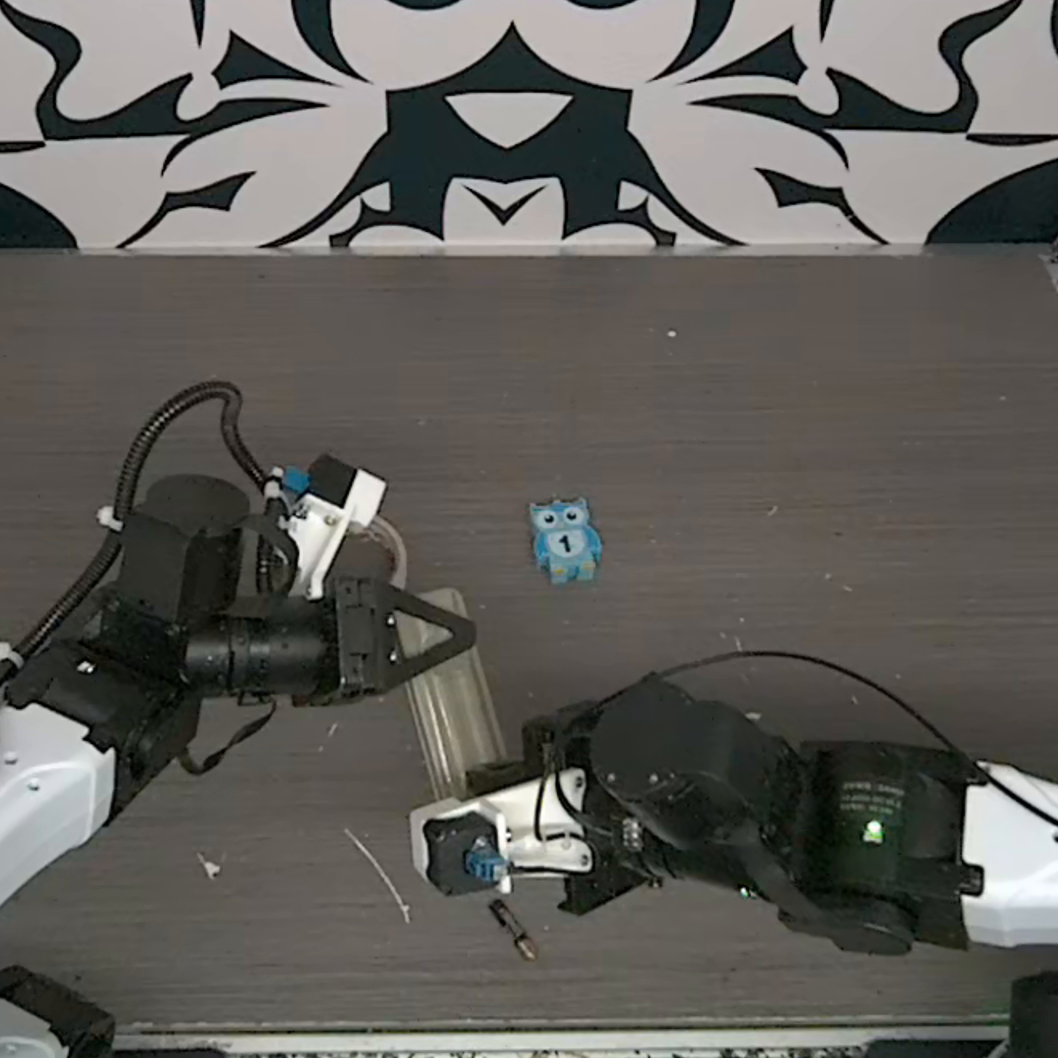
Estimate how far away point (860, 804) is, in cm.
53.6
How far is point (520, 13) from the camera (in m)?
1.067
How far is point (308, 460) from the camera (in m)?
0.764
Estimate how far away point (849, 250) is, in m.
1.270
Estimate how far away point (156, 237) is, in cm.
125.1
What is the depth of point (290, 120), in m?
1.141
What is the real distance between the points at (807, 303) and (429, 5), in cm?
48.6
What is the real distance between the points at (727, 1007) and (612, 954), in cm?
8.0
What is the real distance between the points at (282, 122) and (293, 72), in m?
0.050
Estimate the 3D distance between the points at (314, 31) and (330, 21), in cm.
2.1
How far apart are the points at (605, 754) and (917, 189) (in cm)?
86.3
